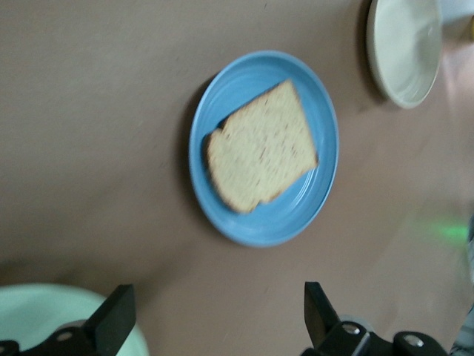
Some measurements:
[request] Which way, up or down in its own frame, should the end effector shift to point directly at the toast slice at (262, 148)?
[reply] up
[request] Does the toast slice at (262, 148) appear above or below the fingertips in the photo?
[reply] above
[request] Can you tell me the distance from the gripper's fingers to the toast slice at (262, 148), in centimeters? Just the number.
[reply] 17.4
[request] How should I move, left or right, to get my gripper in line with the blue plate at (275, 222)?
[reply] right
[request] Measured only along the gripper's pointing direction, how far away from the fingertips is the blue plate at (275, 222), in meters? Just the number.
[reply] 0.168
